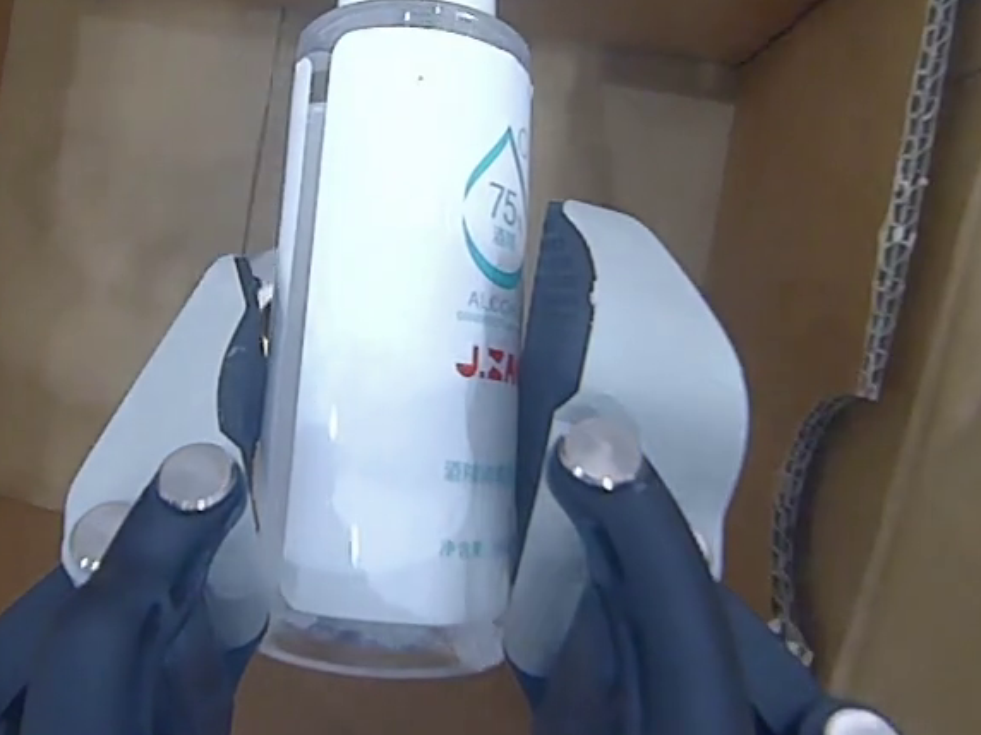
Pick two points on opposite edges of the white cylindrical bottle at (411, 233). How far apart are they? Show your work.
Physical span: about 3.6 cm
Edge pixels: (281, 228), (527, 239)
Span in the image = sqrt((527 - 281)^2 + (239 - 228)^2) = 246 px
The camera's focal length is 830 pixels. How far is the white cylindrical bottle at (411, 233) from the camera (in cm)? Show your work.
Distance from the camera = focal length * physical span / span in the image = 830 * 3.6 / 246 = 12.1 cm
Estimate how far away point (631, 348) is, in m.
0.10
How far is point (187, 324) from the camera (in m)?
0.11
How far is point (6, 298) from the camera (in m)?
0.34
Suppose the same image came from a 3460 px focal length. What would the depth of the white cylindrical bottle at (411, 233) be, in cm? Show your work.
Distance from the camera = focal length * physical span / span in the image = 3460 * 3.6 / 246 = 50.6 cm
